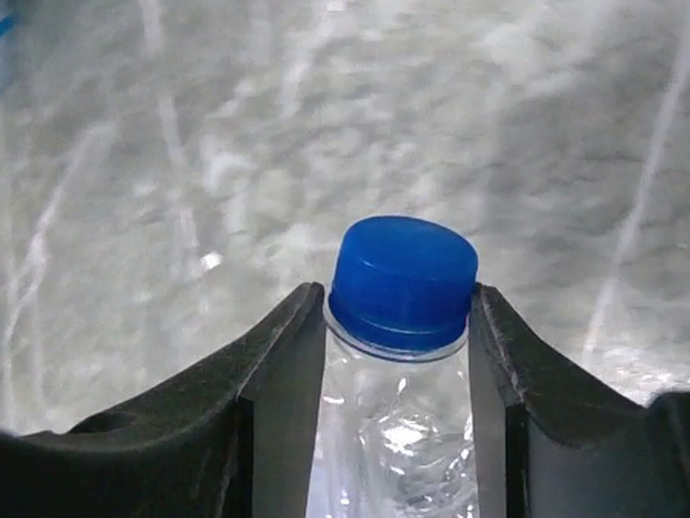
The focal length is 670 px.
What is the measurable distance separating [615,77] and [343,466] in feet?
0.493

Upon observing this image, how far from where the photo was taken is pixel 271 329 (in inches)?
4.55

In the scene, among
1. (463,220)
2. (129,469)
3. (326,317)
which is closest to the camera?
(129,469)

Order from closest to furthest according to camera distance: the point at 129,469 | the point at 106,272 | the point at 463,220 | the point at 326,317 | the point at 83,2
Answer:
the point at 129,469
the point at 326,317
the point at 463,220
the point at 83,2
the point at 106,272

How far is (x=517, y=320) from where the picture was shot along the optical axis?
11.6cm

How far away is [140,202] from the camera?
27.0 centimetres

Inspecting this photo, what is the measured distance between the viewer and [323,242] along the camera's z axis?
0.701 feet

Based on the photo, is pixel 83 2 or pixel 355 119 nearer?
pixel 355 119

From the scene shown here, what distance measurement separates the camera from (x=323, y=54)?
0.198 metres

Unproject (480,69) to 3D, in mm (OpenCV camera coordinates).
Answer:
(35, -49, 166)

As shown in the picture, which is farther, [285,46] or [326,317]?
[285,46]

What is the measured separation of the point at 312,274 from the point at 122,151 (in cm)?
10.3

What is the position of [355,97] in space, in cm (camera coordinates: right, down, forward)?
(0.3, -4.7, 19.3)

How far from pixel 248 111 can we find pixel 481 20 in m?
0.089

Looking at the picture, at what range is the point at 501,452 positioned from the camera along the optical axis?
8.6 cm

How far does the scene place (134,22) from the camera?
0.817 feet

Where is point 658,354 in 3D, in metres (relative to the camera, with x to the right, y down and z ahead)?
(0.075, 0.023, 0.153)

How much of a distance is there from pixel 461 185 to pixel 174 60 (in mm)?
121

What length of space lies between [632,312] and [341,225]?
3.56 inches

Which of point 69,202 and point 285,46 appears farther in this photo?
point 69,202

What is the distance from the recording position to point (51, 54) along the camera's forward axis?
0.288 metres

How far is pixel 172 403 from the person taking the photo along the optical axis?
0.279ft

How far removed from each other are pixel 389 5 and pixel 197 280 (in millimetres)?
129
